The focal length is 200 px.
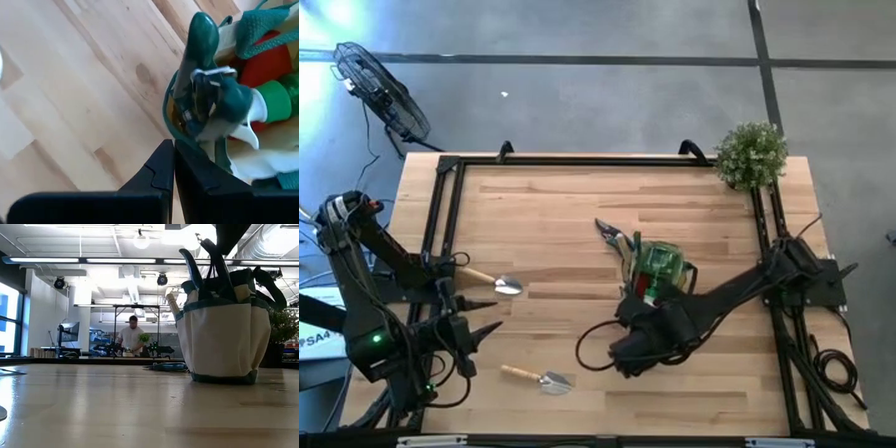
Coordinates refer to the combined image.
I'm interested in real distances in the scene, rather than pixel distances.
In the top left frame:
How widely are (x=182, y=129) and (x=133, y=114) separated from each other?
0.115m

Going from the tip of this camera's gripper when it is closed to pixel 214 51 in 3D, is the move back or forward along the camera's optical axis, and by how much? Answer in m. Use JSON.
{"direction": "back", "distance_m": 0.020}

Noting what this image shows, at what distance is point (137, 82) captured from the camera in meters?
0.257

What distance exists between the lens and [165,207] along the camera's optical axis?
35 millimetres

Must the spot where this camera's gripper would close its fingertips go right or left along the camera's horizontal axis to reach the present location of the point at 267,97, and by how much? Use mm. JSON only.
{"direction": "right", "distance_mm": 73}

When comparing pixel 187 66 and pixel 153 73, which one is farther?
pixel 153 73

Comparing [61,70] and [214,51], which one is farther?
[61,70]

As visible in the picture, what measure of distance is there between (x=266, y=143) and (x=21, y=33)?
0.288 meters

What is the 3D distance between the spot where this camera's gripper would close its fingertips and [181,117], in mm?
45

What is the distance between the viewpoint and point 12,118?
0.251 metres

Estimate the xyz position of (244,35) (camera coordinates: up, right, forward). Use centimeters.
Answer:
(4.6, 5.8, 11.9)

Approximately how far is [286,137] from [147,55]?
17.8 cm

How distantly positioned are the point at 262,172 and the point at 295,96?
6.2cm

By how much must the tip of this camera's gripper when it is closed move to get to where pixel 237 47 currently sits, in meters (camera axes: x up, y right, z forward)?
(0.060, 0.041, 0.015)

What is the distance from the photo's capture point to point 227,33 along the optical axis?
0.121m

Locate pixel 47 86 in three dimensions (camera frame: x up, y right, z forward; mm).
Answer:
(32, -125, 252)

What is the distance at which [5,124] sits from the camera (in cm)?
25.1

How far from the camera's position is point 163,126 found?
261mm

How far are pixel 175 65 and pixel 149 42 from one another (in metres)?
0.044

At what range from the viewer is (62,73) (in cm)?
25.2

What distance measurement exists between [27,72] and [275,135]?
0.895 feet

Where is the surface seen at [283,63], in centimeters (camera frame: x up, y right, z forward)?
(3.8, 10.3, 15.0)

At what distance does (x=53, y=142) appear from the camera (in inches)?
10.03

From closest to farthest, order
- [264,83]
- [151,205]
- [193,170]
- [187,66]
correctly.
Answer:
[151,205] < [193,170] < [187,66] < [264,83]

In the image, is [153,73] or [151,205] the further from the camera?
[153,73]

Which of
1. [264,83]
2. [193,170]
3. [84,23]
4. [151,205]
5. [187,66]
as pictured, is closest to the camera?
[151,205]

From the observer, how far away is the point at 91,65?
0.254m
